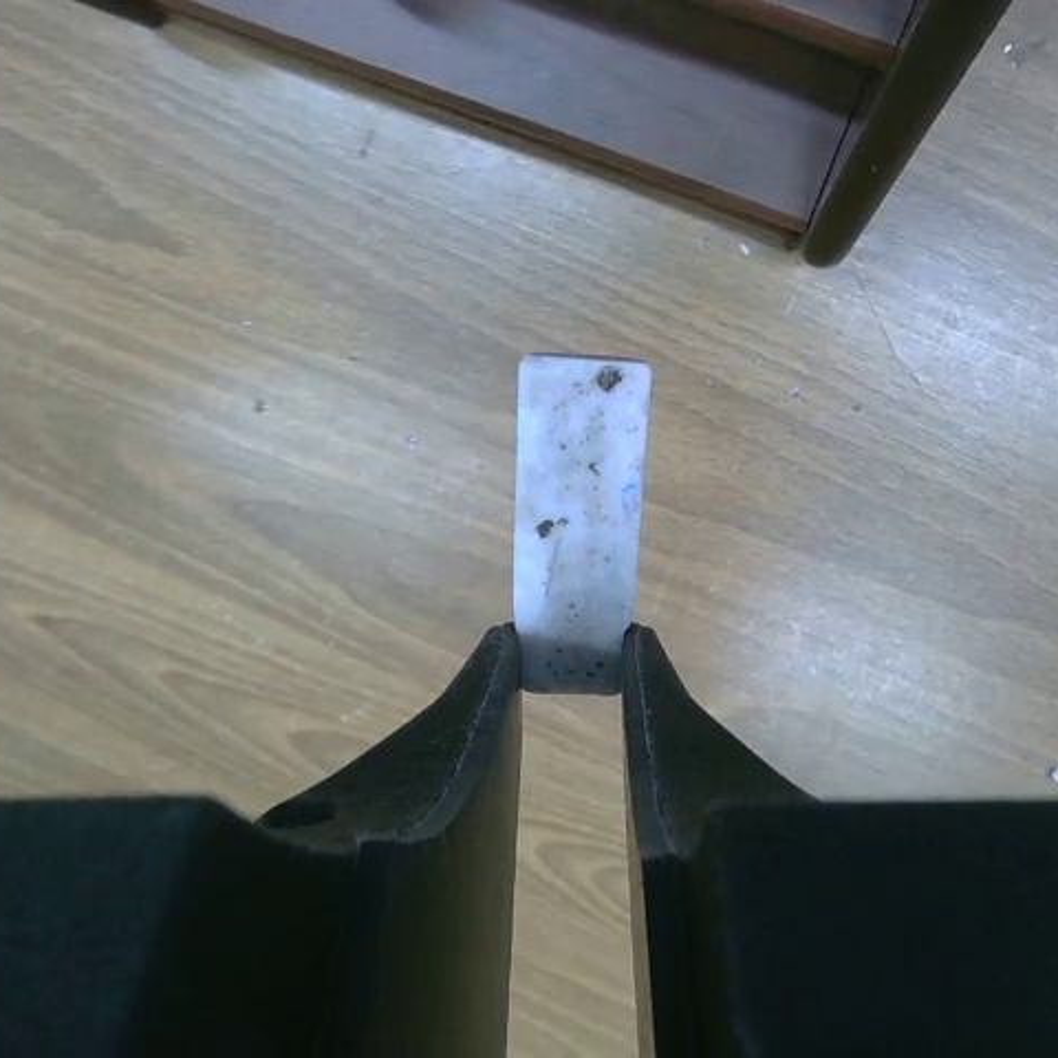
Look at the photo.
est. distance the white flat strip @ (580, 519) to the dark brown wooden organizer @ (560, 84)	94 mm.
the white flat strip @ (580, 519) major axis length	53 mm.
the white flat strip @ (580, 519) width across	20 mm.
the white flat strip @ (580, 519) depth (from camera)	136 mm.
